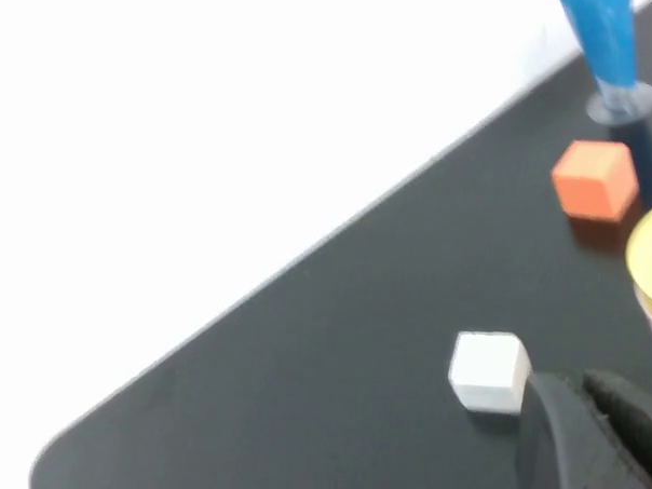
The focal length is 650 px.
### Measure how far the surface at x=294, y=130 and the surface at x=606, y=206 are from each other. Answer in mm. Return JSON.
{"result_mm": 262}

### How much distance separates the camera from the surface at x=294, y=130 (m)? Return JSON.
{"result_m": 0.577}

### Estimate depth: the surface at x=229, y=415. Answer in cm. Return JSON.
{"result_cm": 49.1}

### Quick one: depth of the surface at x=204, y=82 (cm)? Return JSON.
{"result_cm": 52.7}

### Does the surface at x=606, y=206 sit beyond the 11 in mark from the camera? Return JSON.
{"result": true}

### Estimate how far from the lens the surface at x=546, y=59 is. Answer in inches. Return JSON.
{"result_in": 26.5}

